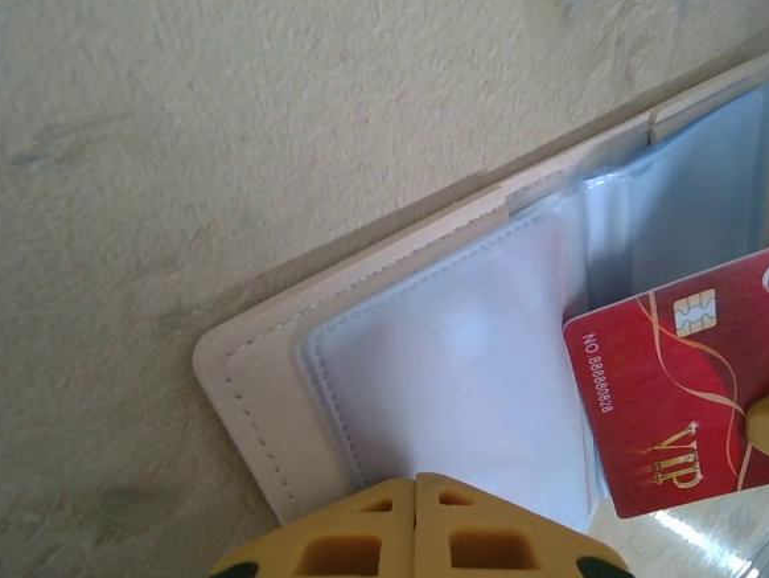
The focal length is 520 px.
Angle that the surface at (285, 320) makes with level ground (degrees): 3 degrees
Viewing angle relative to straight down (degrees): 36 degrees
